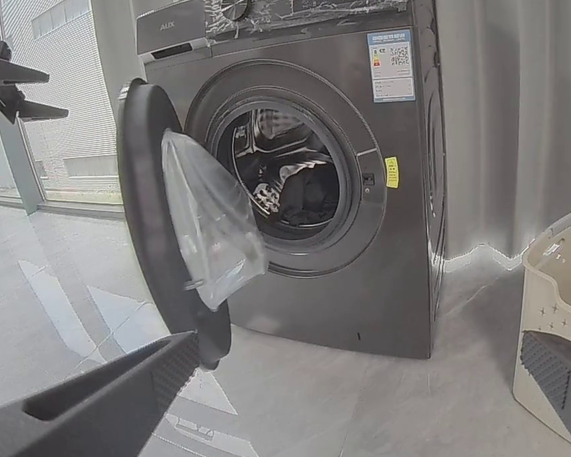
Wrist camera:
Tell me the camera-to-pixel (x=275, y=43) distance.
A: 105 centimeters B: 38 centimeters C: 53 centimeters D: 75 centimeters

C

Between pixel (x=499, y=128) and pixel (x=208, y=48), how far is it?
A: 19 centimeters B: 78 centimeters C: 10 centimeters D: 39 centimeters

B

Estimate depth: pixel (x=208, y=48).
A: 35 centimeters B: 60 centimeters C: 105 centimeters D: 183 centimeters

B

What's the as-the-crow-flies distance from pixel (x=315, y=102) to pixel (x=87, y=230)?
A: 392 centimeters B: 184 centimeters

B

